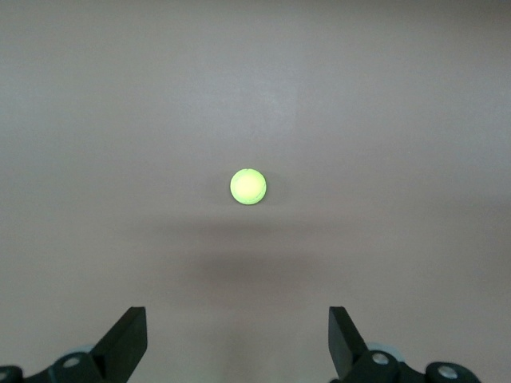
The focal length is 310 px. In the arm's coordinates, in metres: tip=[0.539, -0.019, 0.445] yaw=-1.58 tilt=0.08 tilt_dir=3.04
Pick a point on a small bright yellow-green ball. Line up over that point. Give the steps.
Small bright yellow-green ball: pixel (247, 186)
Spot straight below the gripper: (253, 192)
Gap right in the picture ≈ -0.010 m
Gap up in the picture ≈ 0.011 m
Picture right, in the arm's axes = (cos(yaw), sin(yaw)) = (cos(-1.58), sin(-1.58)) = (-0.009, -1.000)
Picture up, in the arm's axes = (-sin(yaw), cos(yaw)) = (1.000, -0.009)
Move = gap right · picture right + gap up · picture up = -0.010 · (-0.009, -1.000) + 0.011 · (1.000, -0.009) = (0.011, 0.010) m
New position = tip + move = (0.539, -0.019) + (0.011, 0.010) = (0.550, -0.009) m
Length of the move = √(0.011² + 0.010²) = 0.015 m
Lined up to begin with (within 0.02 m)? 0.015 < 0.02, so yes
